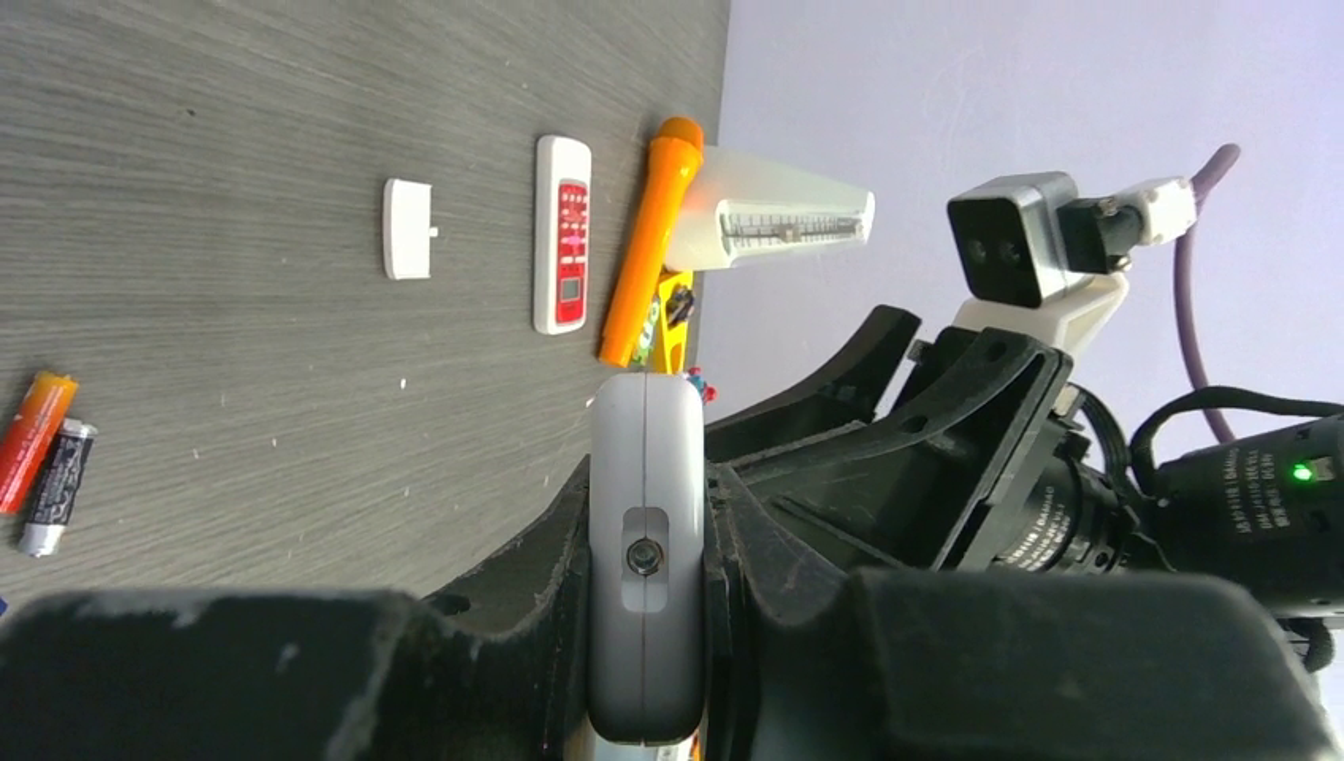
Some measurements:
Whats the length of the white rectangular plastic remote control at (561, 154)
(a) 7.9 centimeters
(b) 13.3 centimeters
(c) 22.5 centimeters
b

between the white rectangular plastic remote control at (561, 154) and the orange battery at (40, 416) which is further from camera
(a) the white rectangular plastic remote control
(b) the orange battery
a

